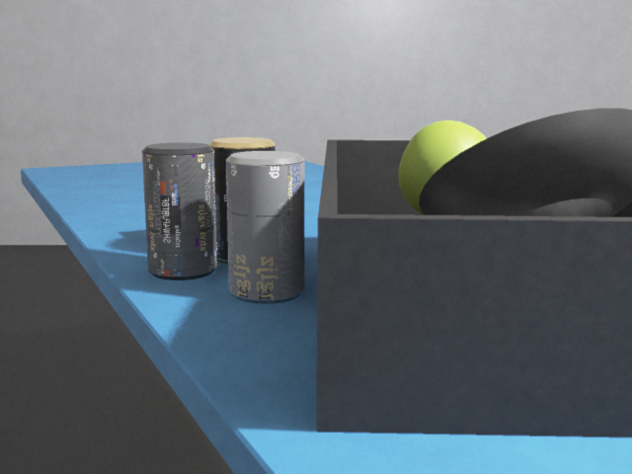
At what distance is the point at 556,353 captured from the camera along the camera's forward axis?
38.3 cm

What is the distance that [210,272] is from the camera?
27.08 inches

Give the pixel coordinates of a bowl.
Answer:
(540,170)

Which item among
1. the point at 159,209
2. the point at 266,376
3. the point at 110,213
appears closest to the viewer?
the point at 266,376

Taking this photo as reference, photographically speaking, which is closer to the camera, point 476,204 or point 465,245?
point 465,245

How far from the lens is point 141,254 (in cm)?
76.8

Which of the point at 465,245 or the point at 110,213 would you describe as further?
the point at 110,213

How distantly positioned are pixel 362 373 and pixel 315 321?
0.599 ft

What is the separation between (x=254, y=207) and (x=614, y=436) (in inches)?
12.47

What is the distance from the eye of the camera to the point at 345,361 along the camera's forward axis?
38.7 cm

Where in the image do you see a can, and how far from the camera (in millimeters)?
[266,225], 591 millimeters

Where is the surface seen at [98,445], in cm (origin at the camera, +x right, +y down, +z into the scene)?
(-58.0, 55.6, 193.2)

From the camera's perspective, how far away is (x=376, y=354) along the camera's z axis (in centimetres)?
38.6

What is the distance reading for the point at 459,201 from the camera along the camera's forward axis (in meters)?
0.531

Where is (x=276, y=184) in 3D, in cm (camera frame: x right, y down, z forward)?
(-3.2, -4.3, 58.4)

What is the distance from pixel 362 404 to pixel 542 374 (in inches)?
3.82

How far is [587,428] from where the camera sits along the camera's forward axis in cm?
39.2

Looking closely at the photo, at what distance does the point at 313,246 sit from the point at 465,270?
1.439ft

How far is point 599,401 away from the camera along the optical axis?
389mm
